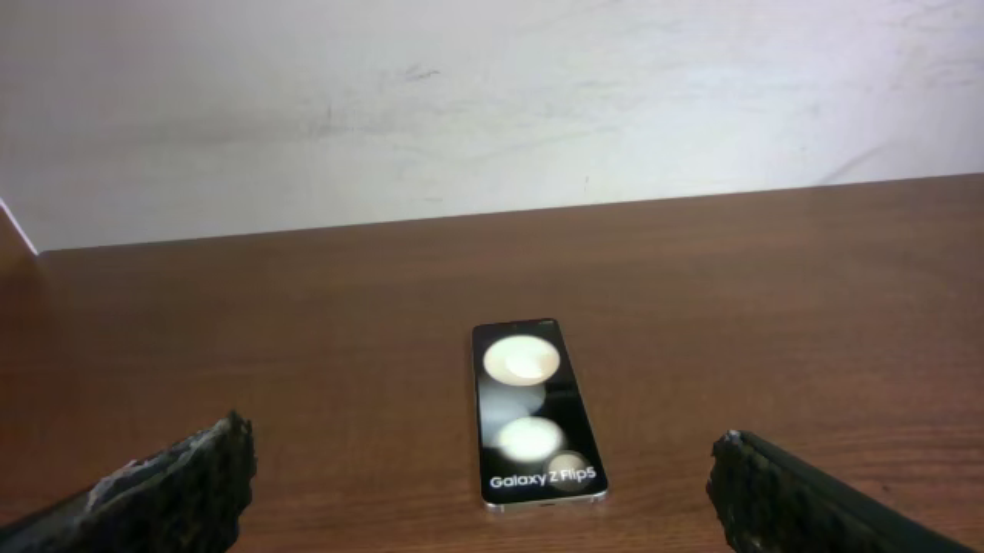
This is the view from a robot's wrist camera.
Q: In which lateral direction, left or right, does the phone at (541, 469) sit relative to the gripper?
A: right
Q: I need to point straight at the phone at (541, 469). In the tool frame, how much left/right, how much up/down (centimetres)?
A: right: 2.9 and down: 15.3
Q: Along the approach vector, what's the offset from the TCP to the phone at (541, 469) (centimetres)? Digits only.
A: 13.9
